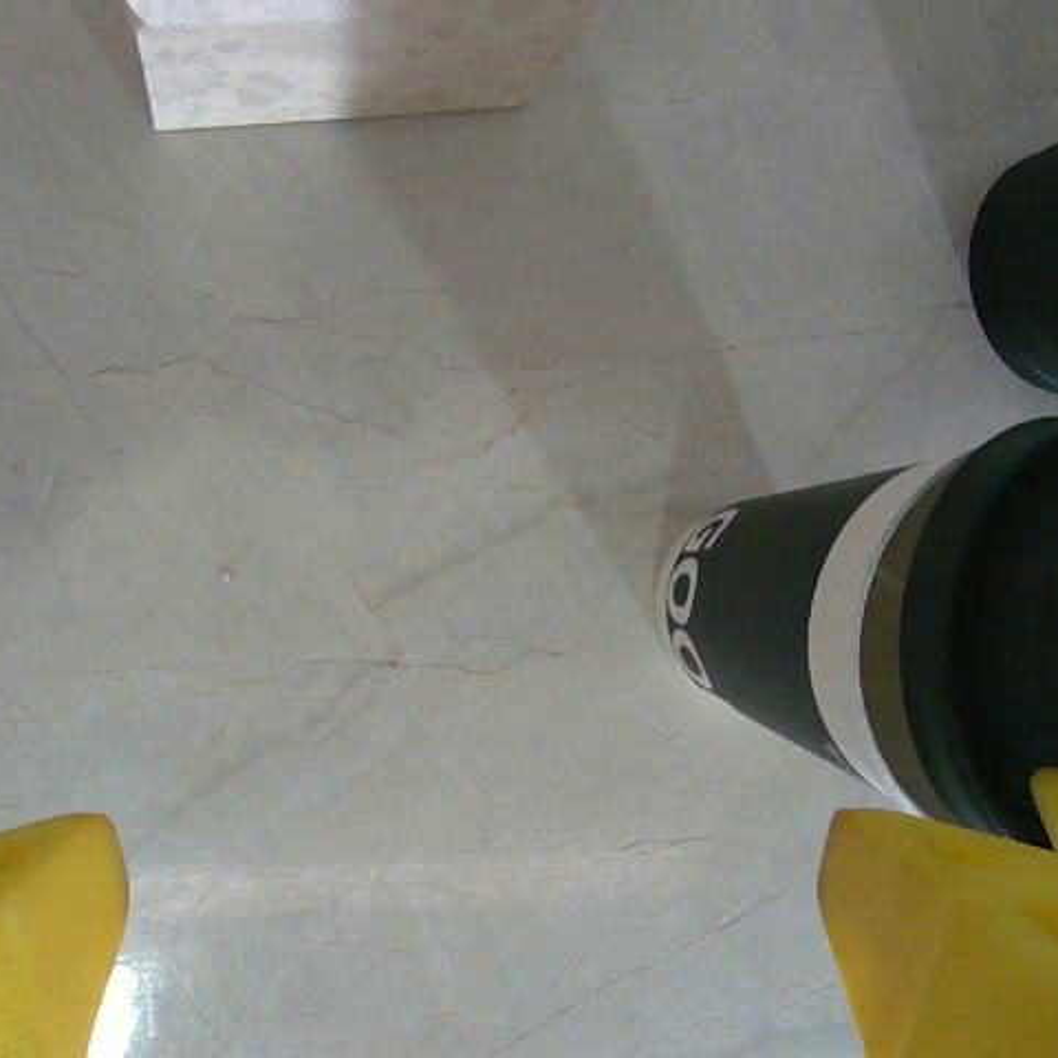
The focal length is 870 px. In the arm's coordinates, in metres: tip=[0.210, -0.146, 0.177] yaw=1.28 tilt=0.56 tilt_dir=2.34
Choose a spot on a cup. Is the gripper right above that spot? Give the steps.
Cup: at (807, 640)
Where the gripper would land: (300, 671)
Gap right in the picture ≈ 0.096 m
Gap up in the picture ≈ 0.013 m
Picture right, in the arm's axes = (cos(yaw), sin(yaw)) = (cos(1.28), sin(1.28)) = (0.287, 0.958)
Picture up, in the arm's axes = (-sin(yaw), cos(yaw)) = (-0.958, 0.287)
Move = gap right × picture right + gap up × picture up = 0.096 × (0.287, 0.958) + 0.013 × (-0.958, 0.287) = (0.015, 0.096) m
Goal = tip + move = (0.210, -0.146) + (0.015, 0.096) = (0.225, -0.050) m
Length of the move = √(0.015² + 0.096²) = 0.097 m
Lined up (within 0.02 m)? 0.097 ≥ 0.02, so no
